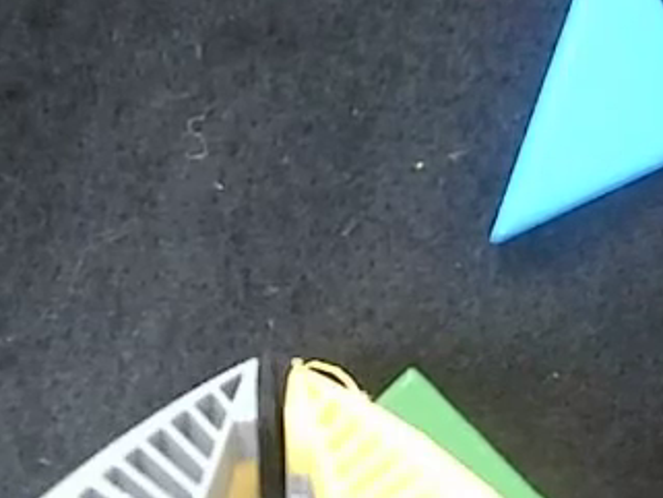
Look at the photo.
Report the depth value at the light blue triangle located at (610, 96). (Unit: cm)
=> 12.4cm
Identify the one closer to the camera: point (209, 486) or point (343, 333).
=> point (209, 486)
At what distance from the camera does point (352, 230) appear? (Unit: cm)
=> 13.4cm
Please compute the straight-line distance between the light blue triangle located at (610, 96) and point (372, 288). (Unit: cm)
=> 4.1cm
